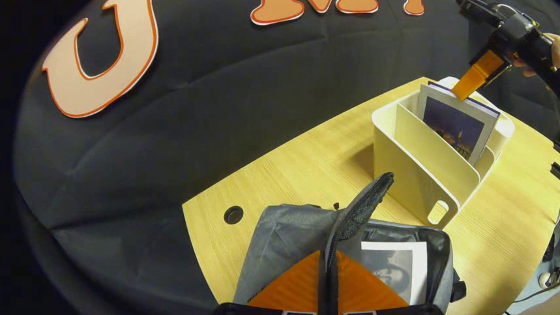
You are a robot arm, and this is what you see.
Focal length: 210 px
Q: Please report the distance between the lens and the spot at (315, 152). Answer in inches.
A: ~23.0 in
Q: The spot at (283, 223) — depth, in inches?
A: ~15.9 in
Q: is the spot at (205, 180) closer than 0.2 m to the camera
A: no
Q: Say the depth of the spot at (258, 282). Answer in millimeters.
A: ~314 mm
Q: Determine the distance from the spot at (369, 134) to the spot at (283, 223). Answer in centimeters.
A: ~39.1 cm
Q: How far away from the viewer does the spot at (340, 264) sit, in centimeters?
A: ~10.7 cm
